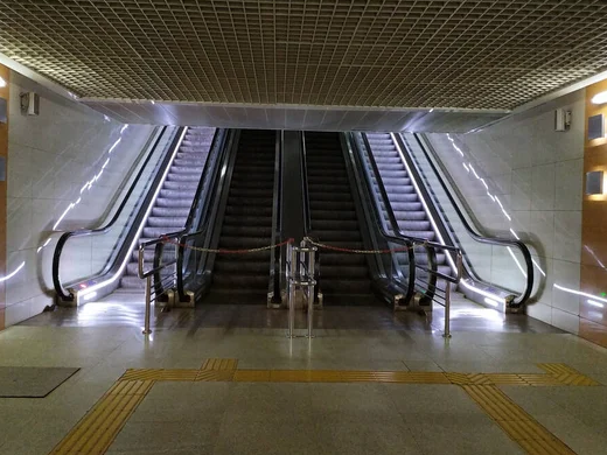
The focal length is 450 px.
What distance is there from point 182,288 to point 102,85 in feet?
9.32

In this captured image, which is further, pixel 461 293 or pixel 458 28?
pixel 461 293

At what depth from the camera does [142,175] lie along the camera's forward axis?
9.24 meters

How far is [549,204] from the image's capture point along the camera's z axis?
5728 mm

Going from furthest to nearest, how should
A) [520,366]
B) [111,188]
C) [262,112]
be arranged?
[111,188] > [262,112] > [520,366]

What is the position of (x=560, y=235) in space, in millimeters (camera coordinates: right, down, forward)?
(3117, 90, 5516)

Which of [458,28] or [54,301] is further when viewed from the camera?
[54,301]

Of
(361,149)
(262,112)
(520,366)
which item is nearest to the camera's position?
(520,366)

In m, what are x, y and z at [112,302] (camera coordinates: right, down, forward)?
(-2.75, 1.08, 6.51)

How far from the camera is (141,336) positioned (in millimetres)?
4875

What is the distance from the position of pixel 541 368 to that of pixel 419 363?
3.59ft

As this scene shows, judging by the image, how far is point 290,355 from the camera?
437 centimetres

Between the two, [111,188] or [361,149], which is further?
[361,149]

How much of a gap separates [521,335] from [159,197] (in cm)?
731

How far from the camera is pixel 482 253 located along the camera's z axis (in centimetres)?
741

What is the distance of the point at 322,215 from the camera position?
9166mm

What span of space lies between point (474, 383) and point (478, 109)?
159 inches

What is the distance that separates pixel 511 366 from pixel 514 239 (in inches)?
107

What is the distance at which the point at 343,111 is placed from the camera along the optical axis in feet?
21.2

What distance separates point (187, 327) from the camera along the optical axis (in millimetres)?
5313

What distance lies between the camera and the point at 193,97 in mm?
5885

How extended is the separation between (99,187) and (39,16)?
438 cm

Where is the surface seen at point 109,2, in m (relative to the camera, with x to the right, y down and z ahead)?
(-1.39, -1.61, 3.19)
